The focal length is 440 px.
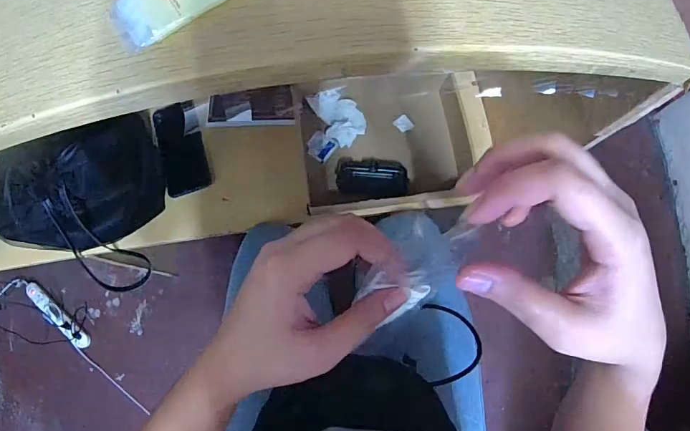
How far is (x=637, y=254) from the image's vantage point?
165 millimetres

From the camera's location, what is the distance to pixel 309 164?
2.368ft

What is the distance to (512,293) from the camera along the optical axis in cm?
18.3

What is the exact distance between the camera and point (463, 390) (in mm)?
518

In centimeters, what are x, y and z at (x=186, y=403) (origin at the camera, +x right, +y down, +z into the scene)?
(-10.3, 12.1, 25.3)

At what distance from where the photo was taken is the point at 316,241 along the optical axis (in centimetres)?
24.2

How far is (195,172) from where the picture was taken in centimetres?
71.0

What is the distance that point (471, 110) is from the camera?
761 mm

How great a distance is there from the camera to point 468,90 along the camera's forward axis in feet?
2.546

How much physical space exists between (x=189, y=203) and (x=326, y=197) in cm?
23.0

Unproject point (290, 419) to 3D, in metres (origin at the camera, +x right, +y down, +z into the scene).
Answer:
(-0.051, 0.192, 0.383)

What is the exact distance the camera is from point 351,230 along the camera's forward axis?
24.4 cm

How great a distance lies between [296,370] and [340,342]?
2.9cm

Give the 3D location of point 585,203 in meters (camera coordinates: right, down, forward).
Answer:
(0.098, -0.007, 0.161)
